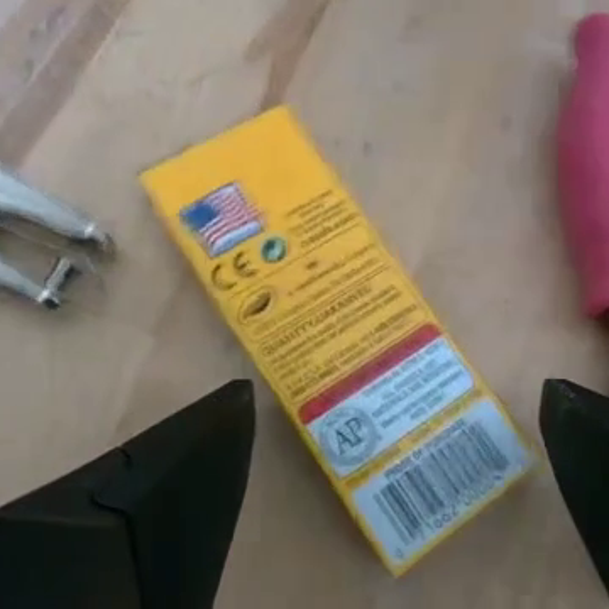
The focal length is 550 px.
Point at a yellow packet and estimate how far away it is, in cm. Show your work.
Position in the image: (342, 345)
Endpoints: (213, 139), (467, 520)
Apparent size = √((467 - 213)² + (520 - 139)²) = 458 px
Physical size ≈ 9.6 cm
Distance from the camera = focal length × physical size / apparent size = 550 × 9.6 / 458 = 11.5 cm
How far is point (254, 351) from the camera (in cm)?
10.8
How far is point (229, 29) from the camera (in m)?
0.145
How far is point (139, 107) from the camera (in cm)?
13.5
